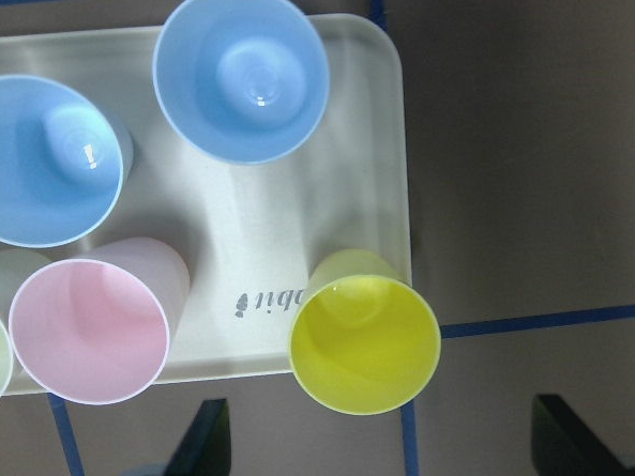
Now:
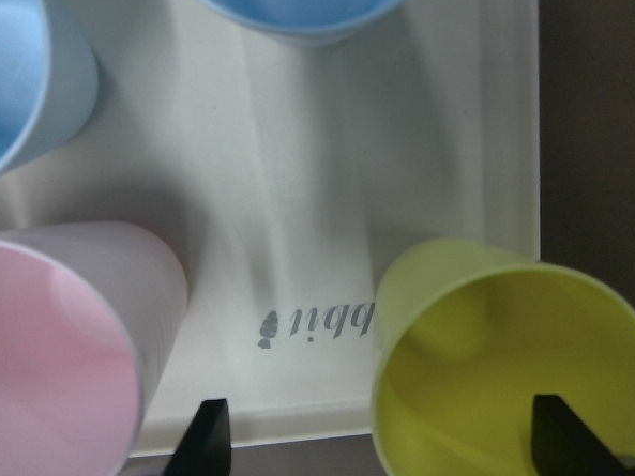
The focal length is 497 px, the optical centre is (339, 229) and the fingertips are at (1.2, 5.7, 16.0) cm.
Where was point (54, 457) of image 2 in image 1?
[115, 376]
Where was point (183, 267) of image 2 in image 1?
[187, 266]
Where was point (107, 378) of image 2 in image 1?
[142, 334]
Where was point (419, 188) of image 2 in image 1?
[336, 218]
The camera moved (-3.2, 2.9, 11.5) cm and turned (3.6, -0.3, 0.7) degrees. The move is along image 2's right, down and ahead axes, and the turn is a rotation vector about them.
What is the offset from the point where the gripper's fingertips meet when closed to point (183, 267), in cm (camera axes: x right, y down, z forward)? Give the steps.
In image 1: (187, 266)
Lens distortion: small
With the camera's turn undone = (187, 266) rotated by (-3.6, 0.3, -0.7) degrees = (189, 299)
Disparity in y = 299 - 267 = 32 px
Pixels from centre = 299 - 229 = 70 px
Depth = (focal length · move down - pixels from centre · move ahead) / disparity = (497 · 2.9 - 70 · 11.5) / 32 = (1441.3 - 805) / 32 = 636.3 / 32 = 19.9 cm
Right of the camera = (x - centre x) · depth / focal length = (183 - 339) · 19.9 / 497 = -6.2 cm
Down from the camera = (y - centre y) · depth / focal length = (267 - 229) · 19.9 / 497 = 1.5 cm
Offset = (right, down, depth) - fingertips = (-6.2, 1.5, 19.9) - (1.2, 5.7, 16.0) = (-7.4, -4.2, 3.9) cm
Would the fingertips close on that exact spot? no
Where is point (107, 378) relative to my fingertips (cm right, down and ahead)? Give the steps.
In image 1: (142, 334)
Lens distortion: small
With the camera's turn undone = (142, 334) rotated by (-3.6, 0.3, -0.7) degrees = (143, 369)
Disparity in x = 143 - 107 = 36 px
Pixels from centre = 143 - 339 = -196 px
Depth = (focal length · move right - pixels from centre · move ahead) / disparity = (497 · (-3.2) - (-196) · 11.5) / 36 = (-1590.4 - (-2254)) / 36 = 663.6 / 36 = 18.4 cm
Right of the camera = (x - centre x) · depth / focal length = (107 - 339) · 18.4 / 497 = -8.6 cm
Down from the camera = (y - centre y) · depth / focal length = (378 - 229) · 18.4 / 497 = 5.5 cm
Offset = (right, down, depth) - fingertips = (-8.6, 5.5, 18.4) - (1.2, 5.7, 16.0) = (-9.8, -0.2, 2.4) cm
Would the fingertips close on that exact spot? no
